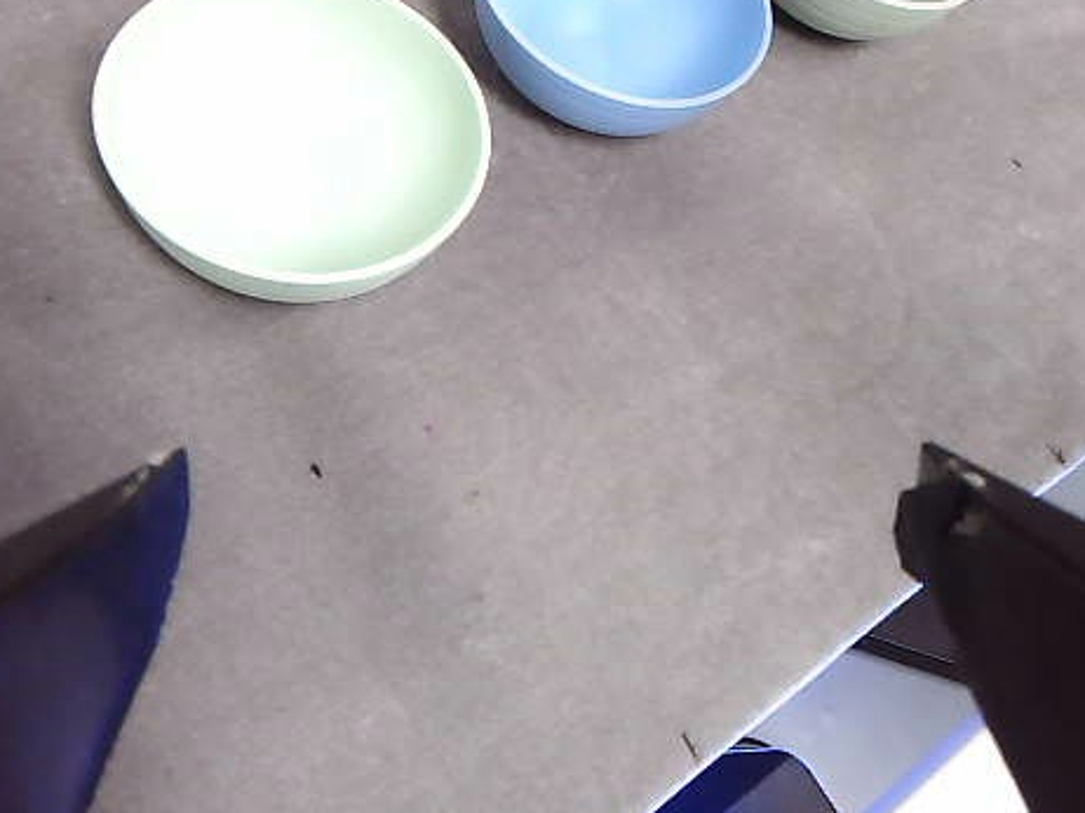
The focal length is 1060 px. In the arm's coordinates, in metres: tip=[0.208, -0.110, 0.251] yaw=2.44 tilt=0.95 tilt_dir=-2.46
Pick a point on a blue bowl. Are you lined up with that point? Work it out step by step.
Blue bowl: pixel (621, 3)
Spot straight below the gripper: (360, 768)
Offset right in the picture ~ 0.093 m
Offset up in the picture ~ 0.336 m
Picture right, in the arm's axes = (cos(yaw), sin(yaw)) = (cos(2.44), sin(2.44)) = (-0.764, 0.645)
Picture up, in the arm's axes = (-sin(yaw), cos(yaw)) = (-0.645, -0.764)
Move = offset right * picture right + offset up * picture up = 0.093 * (-0.764, 0.645) + 0.336 * (-0.645, -0.764) = (-0.288, -0.197) m
Goal = tip + move = (0.208, -0.110) + (-0.288, -0.197) = (-0.080, -0.307) m
Length of the move = sqrt((-0.288)**2 + (-0.197)**2) = 0.349 m
Lined up (within 0.02 m)? 0.349 >= 0.02, so no
